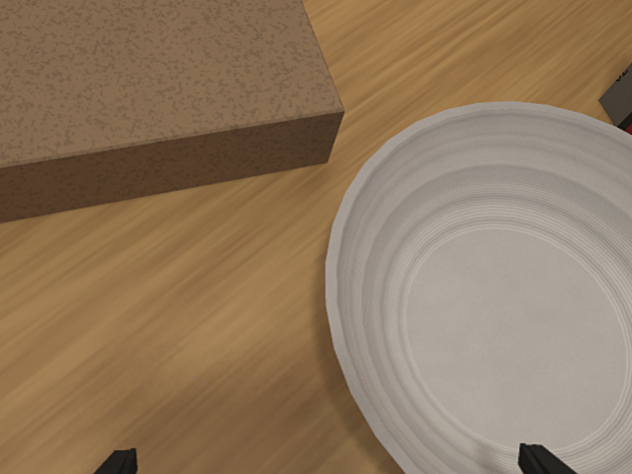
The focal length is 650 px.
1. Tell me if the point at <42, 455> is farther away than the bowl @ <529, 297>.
no
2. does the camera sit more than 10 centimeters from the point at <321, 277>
yes
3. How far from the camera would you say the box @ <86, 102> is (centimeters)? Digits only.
18.4
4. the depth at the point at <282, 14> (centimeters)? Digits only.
21.1
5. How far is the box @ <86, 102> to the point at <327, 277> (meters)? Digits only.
0.086
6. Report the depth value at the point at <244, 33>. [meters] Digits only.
0.205
